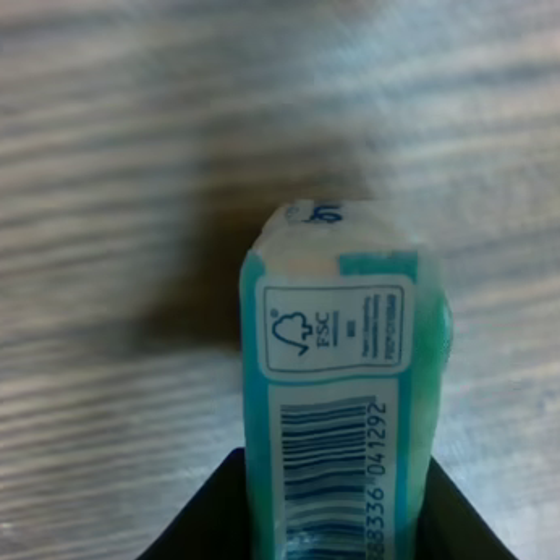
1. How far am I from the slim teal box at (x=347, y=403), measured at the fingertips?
Distance is 3.4 cm.
